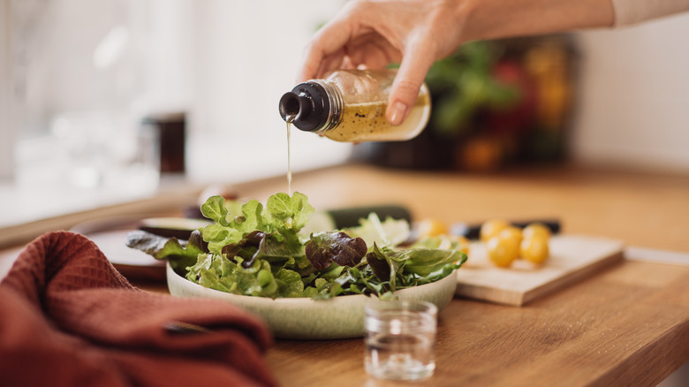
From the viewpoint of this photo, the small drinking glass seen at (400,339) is 87.5 centimeters away.
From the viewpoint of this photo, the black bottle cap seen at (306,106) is 103.2 centimeters away.
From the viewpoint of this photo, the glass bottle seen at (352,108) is 110.7 centimeters away.
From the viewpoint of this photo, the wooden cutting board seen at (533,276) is 118.3 centimeters away.
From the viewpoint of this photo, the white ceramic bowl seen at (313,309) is 94.6 centimeters away.
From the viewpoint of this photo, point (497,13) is 128.5 centimeters away.
